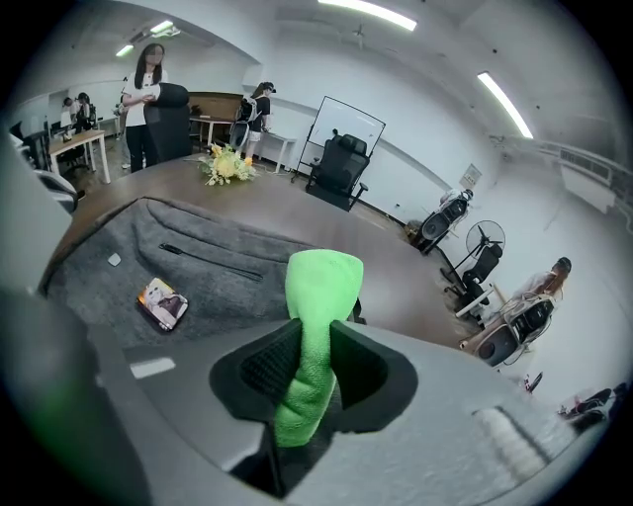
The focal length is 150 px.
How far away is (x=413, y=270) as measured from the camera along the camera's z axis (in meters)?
0.484

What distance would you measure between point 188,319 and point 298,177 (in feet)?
10.695

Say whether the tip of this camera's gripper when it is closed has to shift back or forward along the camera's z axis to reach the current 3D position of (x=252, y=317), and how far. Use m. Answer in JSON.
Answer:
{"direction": "forward", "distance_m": 0.038}

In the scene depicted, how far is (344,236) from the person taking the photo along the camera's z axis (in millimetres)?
464

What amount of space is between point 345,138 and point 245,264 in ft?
6.249

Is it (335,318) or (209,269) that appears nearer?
(335,318)

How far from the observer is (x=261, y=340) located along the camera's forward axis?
0.065 m

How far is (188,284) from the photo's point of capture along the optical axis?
149 mm

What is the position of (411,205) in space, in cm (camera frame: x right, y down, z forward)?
(214.1, -95.0, 300.7)

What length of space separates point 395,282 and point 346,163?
5.452 ft

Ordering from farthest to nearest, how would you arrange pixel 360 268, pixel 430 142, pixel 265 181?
1. pixel 430 142
2. pixel 265 181
3. pixel 360 268

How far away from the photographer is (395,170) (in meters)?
2.681

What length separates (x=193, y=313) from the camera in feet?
0.434

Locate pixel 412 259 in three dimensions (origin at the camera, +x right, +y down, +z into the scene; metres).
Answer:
(0.386, 0.051, 0.546)

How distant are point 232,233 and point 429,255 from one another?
3.718m

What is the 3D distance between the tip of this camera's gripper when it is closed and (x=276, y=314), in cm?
6.0

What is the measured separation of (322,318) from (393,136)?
335.6 centimetres

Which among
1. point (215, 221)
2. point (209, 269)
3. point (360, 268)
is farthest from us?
point (215, 221)

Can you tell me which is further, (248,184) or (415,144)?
(415,144)

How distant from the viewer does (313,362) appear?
96mm

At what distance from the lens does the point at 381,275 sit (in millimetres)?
388

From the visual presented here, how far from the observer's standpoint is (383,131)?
2257 millimetres

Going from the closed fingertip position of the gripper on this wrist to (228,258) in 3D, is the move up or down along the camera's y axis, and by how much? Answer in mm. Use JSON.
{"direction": "up", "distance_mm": 37}

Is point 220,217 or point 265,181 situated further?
point 265,181

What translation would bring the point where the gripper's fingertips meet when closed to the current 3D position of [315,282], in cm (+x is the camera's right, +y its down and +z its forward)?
(0.5, -2.5, 1.2)

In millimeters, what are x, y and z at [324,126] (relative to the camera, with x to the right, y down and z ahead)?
(132, -2142, 2252)

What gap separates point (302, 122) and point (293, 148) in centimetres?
57.1
